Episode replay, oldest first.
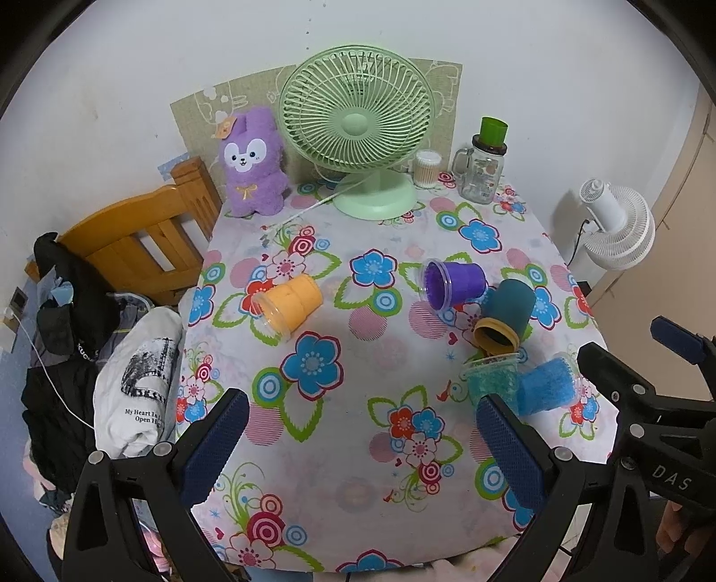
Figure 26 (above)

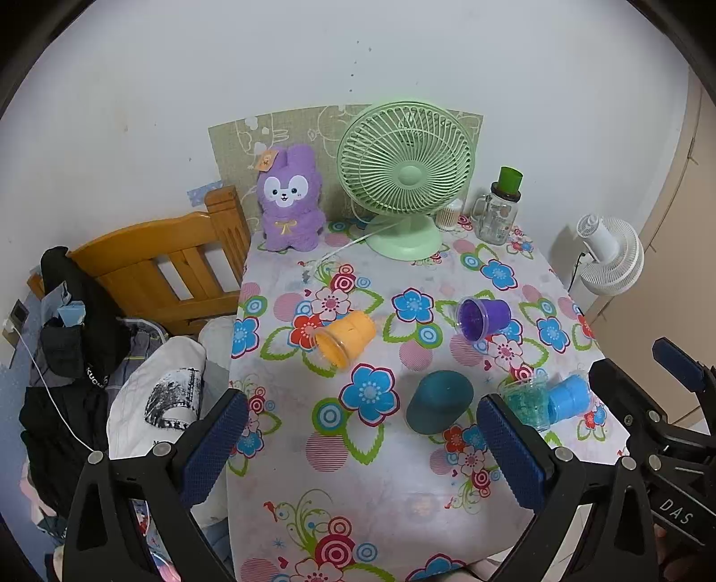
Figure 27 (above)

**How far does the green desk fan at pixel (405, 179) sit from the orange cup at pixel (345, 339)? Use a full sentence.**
A string stretched from the orange cup at pixel (345, 339) to the green desk fan at pixel (405, 179) would measure 251 mm.

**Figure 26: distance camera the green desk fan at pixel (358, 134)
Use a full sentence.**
The green desk fan at pixel (358, 134) appears at a camera distance of 315 mm.

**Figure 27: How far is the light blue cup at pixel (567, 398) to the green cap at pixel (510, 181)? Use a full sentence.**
Measured in 3D, the distance from the light blue cup at pixel (567, 398) to the green cap at pixel (510, 181) is 443 mm.

